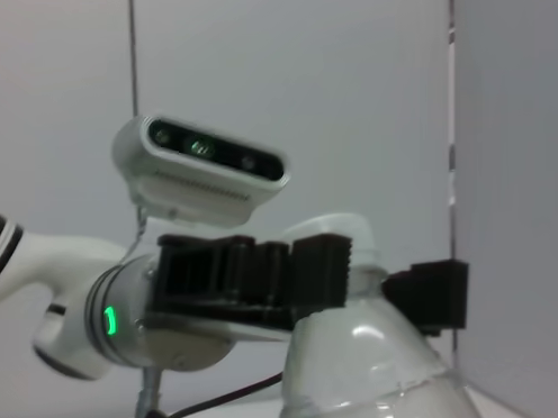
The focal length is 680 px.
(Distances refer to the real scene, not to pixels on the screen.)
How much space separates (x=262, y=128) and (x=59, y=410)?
0.40m

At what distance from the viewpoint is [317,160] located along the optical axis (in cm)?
83.8

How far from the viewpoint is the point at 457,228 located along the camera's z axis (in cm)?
87.5

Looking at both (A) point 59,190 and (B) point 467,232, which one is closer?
(A) point 59,190

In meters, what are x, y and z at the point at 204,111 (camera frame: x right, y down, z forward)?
(-0.088, -0.115, 0.798)

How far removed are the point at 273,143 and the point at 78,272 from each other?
1.446 feet

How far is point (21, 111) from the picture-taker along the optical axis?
2.436ft

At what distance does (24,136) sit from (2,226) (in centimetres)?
37.1

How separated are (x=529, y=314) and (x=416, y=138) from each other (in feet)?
0.83

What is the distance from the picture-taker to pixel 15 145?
74.3 centimetres

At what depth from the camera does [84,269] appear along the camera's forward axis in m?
0.41

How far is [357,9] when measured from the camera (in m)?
0.84

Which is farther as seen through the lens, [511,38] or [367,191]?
[367,191]

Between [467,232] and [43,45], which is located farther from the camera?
[467,232]

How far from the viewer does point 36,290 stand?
76.4 centimetres

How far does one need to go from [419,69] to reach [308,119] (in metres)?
0.16

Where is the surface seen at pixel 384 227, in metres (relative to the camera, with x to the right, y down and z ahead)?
(0.133, 0.023, 0.865)

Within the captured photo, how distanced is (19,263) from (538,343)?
1.812 feet

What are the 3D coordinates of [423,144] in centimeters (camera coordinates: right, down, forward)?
(18.4, -8.3, 87.3)

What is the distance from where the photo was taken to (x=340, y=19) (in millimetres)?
835

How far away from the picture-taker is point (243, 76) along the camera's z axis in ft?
2.65
